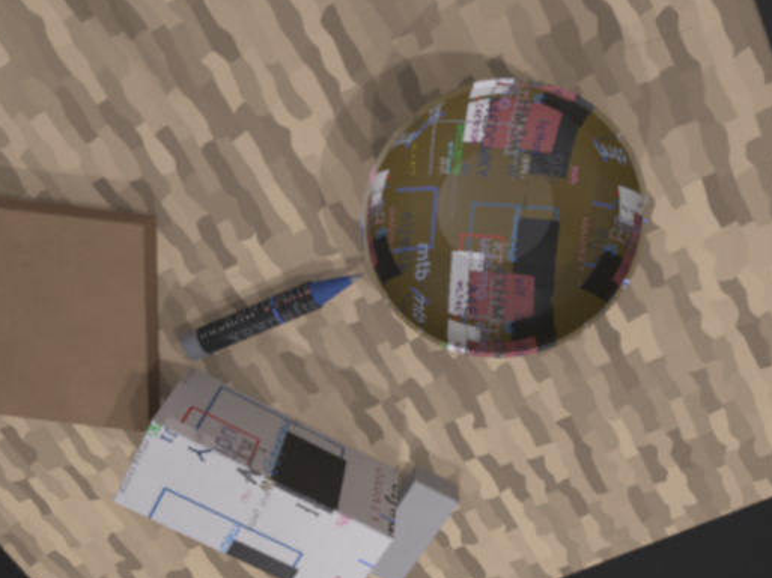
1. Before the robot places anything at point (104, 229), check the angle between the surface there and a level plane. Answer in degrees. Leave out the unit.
1
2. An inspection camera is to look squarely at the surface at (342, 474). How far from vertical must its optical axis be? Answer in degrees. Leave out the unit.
90
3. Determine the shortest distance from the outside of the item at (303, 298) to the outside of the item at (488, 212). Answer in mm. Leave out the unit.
24
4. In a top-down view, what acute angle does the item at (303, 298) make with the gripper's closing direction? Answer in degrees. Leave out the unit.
23
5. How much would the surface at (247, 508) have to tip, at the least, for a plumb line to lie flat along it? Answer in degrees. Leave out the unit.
90
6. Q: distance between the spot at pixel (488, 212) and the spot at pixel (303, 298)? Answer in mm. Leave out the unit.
117
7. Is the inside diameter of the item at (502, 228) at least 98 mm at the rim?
Yep.
